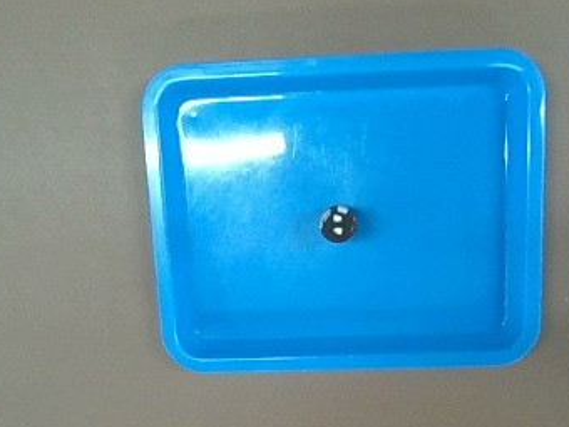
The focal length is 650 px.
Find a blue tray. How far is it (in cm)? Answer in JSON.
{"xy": [424, 144], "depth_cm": 56.6}
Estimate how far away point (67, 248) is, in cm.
59.6
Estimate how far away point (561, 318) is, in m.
0.590
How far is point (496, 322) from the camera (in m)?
0.591
